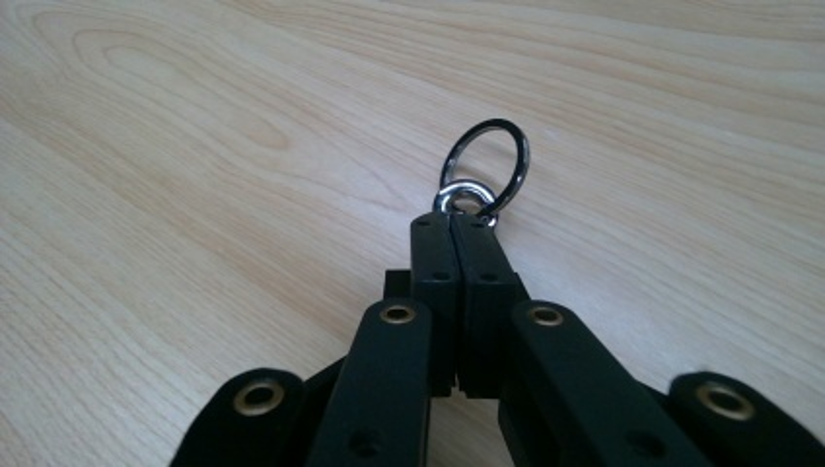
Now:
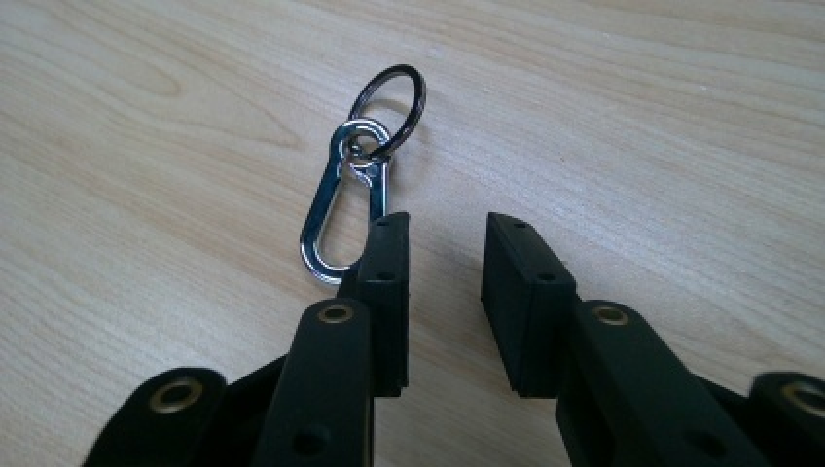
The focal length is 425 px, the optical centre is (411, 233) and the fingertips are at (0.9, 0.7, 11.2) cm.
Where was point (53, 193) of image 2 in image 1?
[146, 230]
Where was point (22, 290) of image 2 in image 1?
[92, 328]
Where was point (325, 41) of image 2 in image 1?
[438, 114]
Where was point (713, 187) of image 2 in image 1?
out of view
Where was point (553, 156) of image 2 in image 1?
[682, 248]
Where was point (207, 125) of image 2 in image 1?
[312, 180]
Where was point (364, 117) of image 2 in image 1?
[470, 181]
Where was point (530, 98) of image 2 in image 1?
[653, 187]
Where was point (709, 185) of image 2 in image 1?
out of view
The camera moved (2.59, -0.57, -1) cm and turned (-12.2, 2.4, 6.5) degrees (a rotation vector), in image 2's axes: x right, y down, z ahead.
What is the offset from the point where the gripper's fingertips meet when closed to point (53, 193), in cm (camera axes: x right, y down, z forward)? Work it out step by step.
Match in image 1: (146, 230)
Lens distortion: small
Without the rotation = (146, 230) rotated by (12.2, -2.4, -6.5) degrees = (112, 170)
Shift in x = 112 - 53 = 59 px
Pixels from centre = 112 - 411 = -299 px
Depth = (focal length * move right - pixels from centre * move ahead) / shift = (425 * 2.59 - (-299) * (-1)) / 59 = (1100.75 - 299) / 59 = 801.75 / 59 = 13.6 cm
Right of the camera = (x - centre x) * depth / focal length = (53 - 411) * 13.6 / 425 = -11.5 cm
Down from the camera = (y - centre y) * depth / focal length = (193 - 233) * 13.6 / 425 = -1.3 cm
From the fingertips = (right, down, depth) - fingertips = (-11.5, -1.3, 13.6) - (0.9, 0.7, 11.2) = (-12.4, -2.0, 2.4) cm
Between the fingers? no
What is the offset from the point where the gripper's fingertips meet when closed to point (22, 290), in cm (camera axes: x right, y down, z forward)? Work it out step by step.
Match in image 1: (92, 328)
Lens distortion: small
Without the rotation = (92, 328) rotated by (12.2, -2.4, -6.5) degrees = (83, 274)
Shift in x = 83 - 22 = 61 px
Pixels from centre = 83 - 411 = -328 px
Depth = (focal length * move right - pixels from centre * move ahead) / shift = (425 * 2.59 - (-328) * (-1)) / 61 = (1100.75 - 328) / 61 = 772.75 / 61 = 12.7 cm
Right of the camera: about -11.8 cm
Down from the camera: about 1.7 cm
From the fingertips = (right, down, depth) - fingertips = (-11.8, 1.7, 12.7) - (0.9, 0.7, 11.2) = (-12.7, 1.0, 1.5) cm
Between the fingers? no
